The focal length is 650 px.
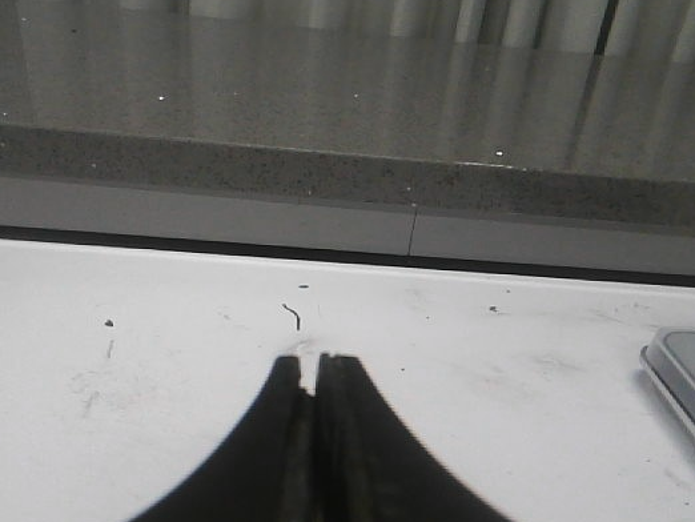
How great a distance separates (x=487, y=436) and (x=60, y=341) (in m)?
0.27

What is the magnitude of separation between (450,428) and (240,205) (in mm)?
248

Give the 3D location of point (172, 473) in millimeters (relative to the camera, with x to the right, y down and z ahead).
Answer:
(-88, 106, 326)

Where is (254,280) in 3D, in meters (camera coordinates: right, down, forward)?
(-0.072, 0.015, 0.506)

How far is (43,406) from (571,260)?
426 mm

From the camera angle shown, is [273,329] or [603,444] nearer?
[603,444]

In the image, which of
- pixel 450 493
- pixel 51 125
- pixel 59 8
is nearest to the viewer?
pixel 450 493

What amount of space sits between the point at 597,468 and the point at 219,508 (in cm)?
34.4

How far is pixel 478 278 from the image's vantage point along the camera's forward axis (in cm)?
54.9

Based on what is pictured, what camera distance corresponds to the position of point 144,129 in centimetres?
50.2

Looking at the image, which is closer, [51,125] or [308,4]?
[51,125]

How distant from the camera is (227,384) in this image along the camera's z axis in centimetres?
39.1

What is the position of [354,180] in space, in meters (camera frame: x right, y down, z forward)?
(0.006, -0.064, 0.515)

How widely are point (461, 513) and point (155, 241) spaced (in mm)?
500

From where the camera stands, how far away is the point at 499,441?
1.235 ft

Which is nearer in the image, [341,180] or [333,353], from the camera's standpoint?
[333,353]

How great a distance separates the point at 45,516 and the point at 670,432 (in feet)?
1.14

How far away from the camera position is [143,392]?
1.233 ft

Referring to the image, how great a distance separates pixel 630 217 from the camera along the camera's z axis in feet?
1.78

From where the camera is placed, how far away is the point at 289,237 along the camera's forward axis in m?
0.54

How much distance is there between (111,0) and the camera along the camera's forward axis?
1.05m

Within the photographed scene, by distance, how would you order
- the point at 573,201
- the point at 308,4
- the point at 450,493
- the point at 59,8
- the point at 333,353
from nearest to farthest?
the point at 450,493 < the point at 333,353 < the point at 573,201 < the point at 59,8 < the point at 308,4

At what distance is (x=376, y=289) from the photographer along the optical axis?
515 millimetres
